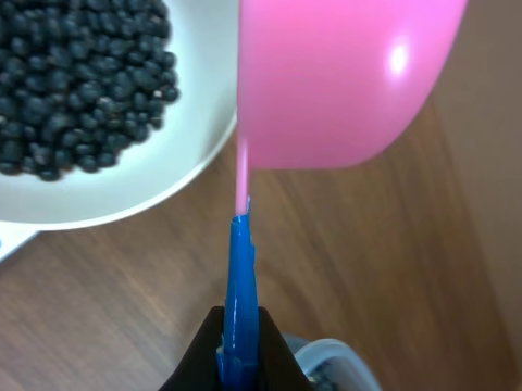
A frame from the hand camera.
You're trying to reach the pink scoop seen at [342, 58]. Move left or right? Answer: right
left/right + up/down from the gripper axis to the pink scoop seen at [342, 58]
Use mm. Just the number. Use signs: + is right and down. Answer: [23, -66]
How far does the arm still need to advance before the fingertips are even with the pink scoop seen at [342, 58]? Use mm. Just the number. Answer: 13
